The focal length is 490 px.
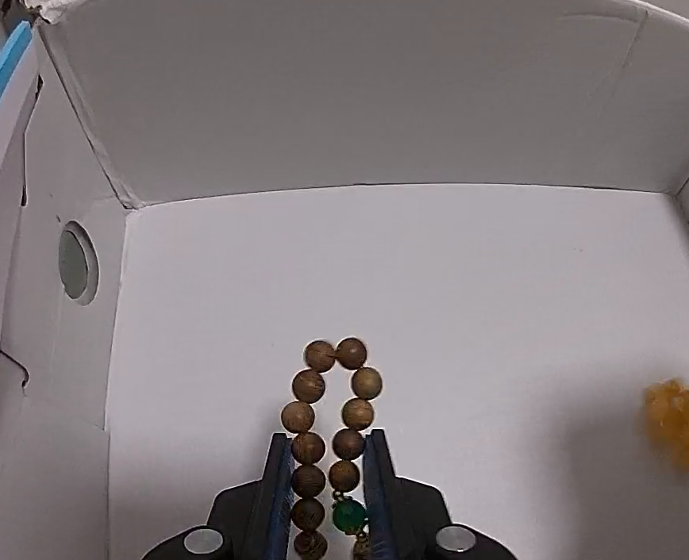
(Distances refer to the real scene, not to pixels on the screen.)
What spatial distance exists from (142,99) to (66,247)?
0.217 feet

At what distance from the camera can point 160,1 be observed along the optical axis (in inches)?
5.54

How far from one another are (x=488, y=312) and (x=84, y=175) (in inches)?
7.23

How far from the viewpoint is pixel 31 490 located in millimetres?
113

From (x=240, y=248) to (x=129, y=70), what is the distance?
3.76 inches

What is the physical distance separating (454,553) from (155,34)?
179 millimetres

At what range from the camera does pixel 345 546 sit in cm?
15.9

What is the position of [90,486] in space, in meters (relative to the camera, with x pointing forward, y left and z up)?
(0.151, 0.094, -0.074)

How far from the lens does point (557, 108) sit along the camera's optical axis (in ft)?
0.670

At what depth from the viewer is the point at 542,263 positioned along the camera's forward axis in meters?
0.226

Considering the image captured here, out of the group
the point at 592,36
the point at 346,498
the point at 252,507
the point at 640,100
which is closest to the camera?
the point at 252,507

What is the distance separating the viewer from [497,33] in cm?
16.9

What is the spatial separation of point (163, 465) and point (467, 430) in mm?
121

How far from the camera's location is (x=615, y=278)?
0.225 metres

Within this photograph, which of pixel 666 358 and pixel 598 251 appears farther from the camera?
pixel 598 251

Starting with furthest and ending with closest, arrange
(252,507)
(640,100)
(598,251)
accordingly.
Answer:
(598,251) > (640,100) > (252,507)

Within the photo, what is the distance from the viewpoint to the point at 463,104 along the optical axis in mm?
201

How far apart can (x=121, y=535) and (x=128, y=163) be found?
16.1 centimetres

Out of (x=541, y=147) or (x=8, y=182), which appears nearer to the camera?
(x=8, y=182)

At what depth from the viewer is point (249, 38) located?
0.162 meters

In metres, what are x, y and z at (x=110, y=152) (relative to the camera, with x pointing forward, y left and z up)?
(0.196, 0.103, 0.059)

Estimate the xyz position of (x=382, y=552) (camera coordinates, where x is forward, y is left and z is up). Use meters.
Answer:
(0.073, -0.007, -0.046)

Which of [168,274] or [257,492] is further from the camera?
[168,274]
